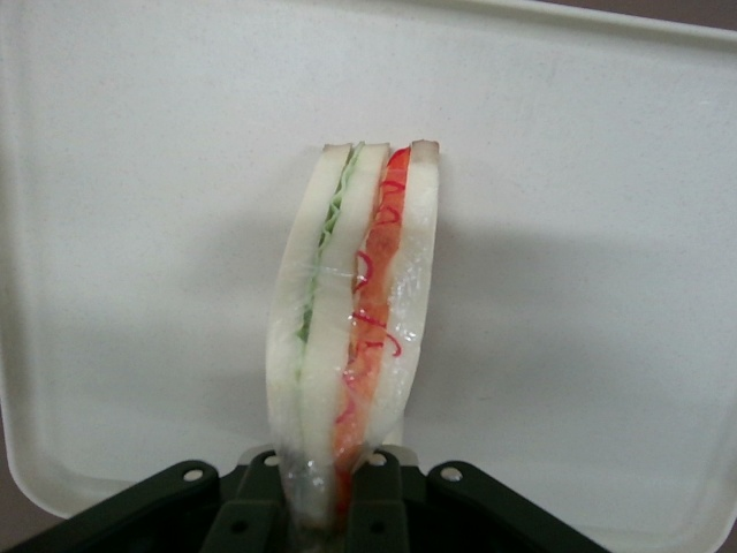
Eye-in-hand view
Is pixel (244, 441) or is pixel (59, 91) the farther one from the camera? Return JSON.
Answer:
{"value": "pixel (244, 441)"}
Where in the image do you see a pale tray, and how far from the camera (in centimeters)? Return JSON.
Answer:
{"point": [598, 230], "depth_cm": 20.1}
Where in the image do you see a sandwich, and how far from the camera (in centimeters)? Return JSON.
Answer:
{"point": [350, 323], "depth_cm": 12.0}
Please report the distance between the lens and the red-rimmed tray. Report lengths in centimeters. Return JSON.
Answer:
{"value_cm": null}
How far would I have to move to get from pixel (584, 103) to pixel (511, 86) in a straight line in centimeters? Return JSON.
Answer:
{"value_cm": 3.2}
